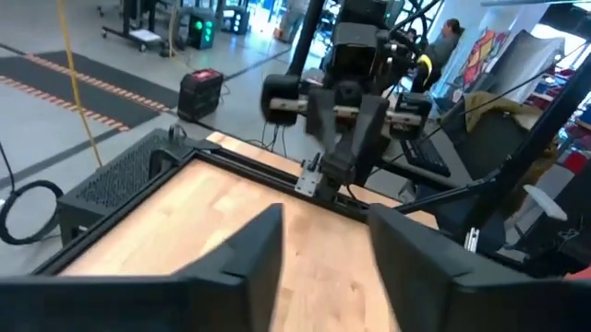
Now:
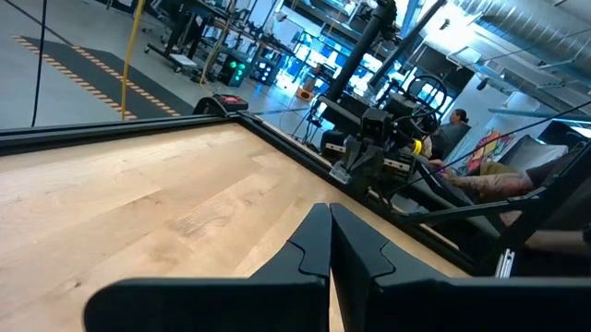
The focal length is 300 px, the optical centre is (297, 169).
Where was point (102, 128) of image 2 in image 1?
[55, 262]
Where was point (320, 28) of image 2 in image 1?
out of view
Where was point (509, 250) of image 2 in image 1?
[474, 228]
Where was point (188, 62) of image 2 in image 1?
[151, 36]
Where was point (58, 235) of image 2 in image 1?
out of view
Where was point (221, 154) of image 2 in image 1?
[180, 220]
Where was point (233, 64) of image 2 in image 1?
[198, 24]
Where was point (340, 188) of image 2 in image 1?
[308, 200]
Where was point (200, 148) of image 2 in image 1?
[159, 225]
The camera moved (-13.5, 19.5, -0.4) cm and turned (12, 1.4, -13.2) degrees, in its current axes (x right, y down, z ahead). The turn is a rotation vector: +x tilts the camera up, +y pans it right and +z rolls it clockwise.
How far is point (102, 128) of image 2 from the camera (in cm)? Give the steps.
Same point in image 1: (55, 262)
Lens distortion: small
Corrected for the turn = (55, 262) rotated by (-12, -1.4, 13.2) degrees = (0, 272)
Parallax in y = 272 - 128 = 144 px
Pixels from centre = 272 - 169 = 103 px
Depth = (focal length · move down - pixels from centre · move ahead) / parallax = (300 · 19.5 - 103 · (-0.4)) / 144 = (5850 - (-41.2)) / 144 = 5891.2 / 144 = 40.9 cm
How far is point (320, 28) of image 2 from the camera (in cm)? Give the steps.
Same point in image 1: out of view, so can't triangulate
Depth ≈ 490.4 cm
